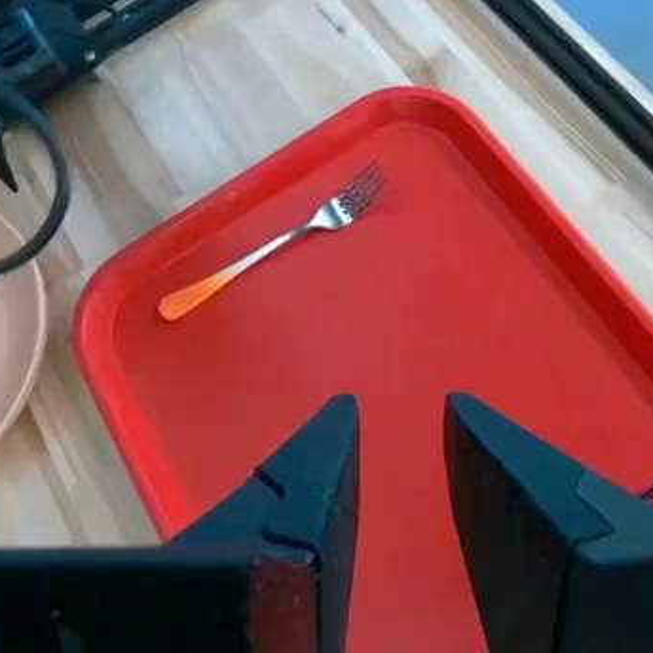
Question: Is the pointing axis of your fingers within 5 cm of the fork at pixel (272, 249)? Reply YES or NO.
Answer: NO.

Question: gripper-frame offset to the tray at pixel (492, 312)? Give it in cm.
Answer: right 9, down 10, forward 32

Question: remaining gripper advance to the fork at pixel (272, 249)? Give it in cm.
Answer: 37

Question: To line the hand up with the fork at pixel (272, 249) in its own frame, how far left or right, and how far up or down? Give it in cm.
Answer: left 7, down 7

